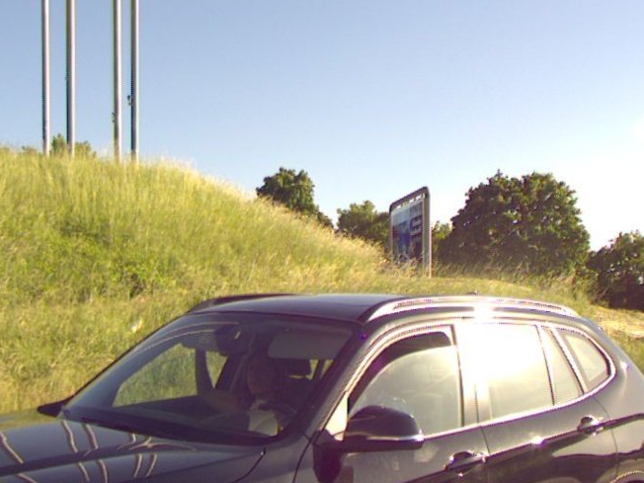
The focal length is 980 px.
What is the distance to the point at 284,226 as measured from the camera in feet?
106

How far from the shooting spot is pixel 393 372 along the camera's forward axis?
366cm

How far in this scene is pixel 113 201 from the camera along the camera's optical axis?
2743 cm

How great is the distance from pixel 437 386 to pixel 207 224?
2375cm

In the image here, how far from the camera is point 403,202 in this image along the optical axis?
63.2m

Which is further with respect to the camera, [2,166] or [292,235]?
[292,235]

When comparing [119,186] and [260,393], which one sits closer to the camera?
[260,393]

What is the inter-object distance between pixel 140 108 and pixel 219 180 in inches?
264

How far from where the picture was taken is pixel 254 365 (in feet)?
16.4

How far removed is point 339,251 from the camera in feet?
101

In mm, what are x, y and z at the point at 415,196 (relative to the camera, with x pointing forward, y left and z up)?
(60453, -5450, 2580)

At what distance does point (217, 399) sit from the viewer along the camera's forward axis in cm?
392

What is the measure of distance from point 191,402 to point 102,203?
77.5 ft

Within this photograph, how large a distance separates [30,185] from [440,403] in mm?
24099

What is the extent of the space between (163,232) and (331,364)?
21474mm

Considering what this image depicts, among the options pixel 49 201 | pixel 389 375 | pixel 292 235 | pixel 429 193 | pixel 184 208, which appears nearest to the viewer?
pixel 389 375

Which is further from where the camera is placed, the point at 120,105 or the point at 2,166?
the point at 120,105

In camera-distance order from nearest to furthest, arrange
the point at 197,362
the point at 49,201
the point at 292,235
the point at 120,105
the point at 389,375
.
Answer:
1. the point at 389,375
2. the point at 197,362
3. the point at 49,201
4. the point at 292,235
5. the point at 120,105

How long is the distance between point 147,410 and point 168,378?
0.32 meters

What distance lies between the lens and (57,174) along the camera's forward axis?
93.5ft

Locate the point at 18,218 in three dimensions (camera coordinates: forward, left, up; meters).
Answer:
(23.07, 7.34, 0.54)

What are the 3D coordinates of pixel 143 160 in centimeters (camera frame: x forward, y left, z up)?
(3250, 601, 261)

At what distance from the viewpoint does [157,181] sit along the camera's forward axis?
1189 inches
